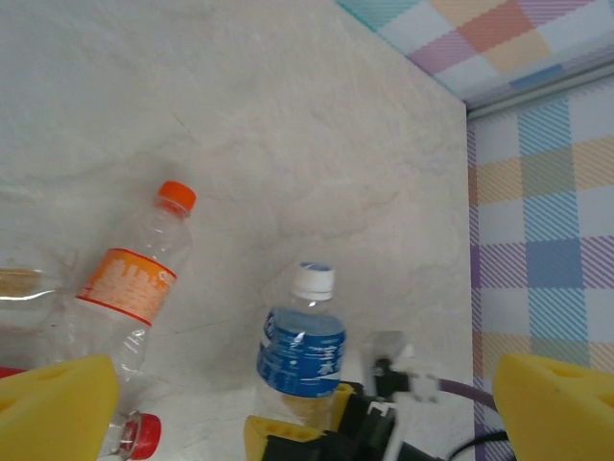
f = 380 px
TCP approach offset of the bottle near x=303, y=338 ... 5.2 in
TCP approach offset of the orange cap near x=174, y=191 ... 8.5 in
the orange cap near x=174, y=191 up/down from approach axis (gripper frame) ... 1.2 in down
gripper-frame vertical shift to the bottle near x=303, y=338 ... 4.2 in down
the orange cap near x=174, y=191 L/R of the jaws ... Left
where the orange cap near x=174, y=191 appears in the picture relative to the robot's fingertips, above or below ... Above
